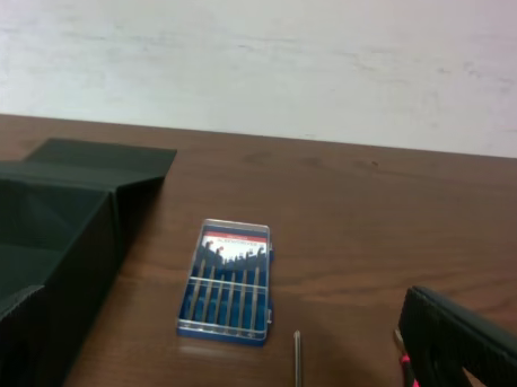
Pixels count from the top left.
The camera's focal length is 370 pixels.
To be level with the screwdriver seen at x=297, y=359, the gripper must still advance 11.9 cm.
Taken left-right from the claw, the screwdriver seen at x=297, y=359 is located 5.4 cm right.
The TCP, moving up or down in the tool frame to center on the screwdriver seen at x=297, y=359, needs to go 15.9 cm down.
